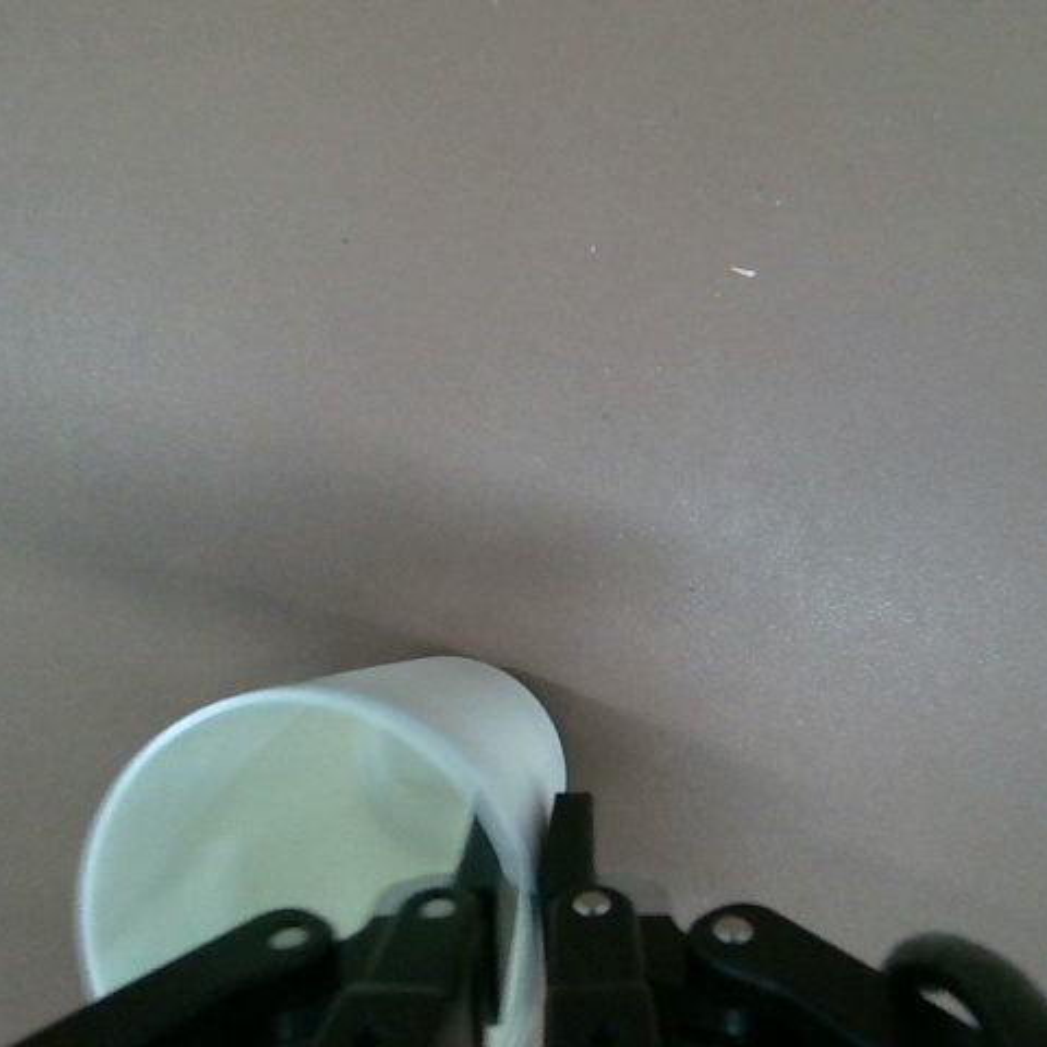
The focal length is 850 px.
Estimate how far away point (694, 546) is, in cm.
21.6
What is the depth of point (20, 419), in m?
0.221
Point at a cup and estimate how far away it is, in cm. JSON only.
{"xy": [330, 790], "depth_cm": 19.5}
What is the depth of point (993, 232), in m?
0.219
